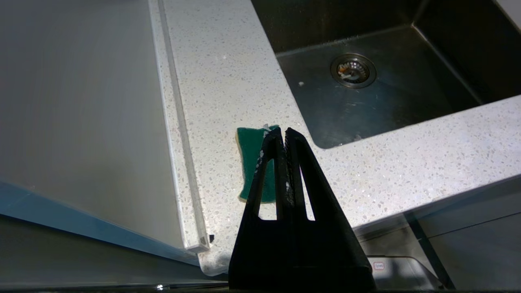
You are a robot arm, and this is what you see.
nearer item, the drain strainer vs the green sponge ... The green sponge.
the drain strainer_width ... 11.6cm.
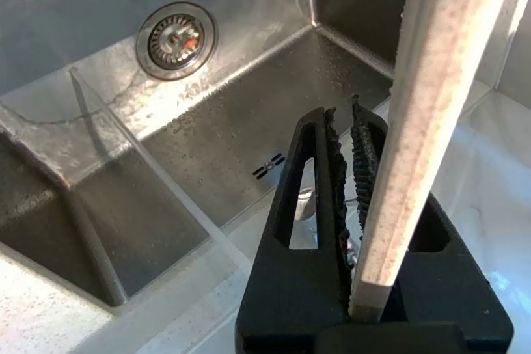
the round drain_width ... 11.3cm.
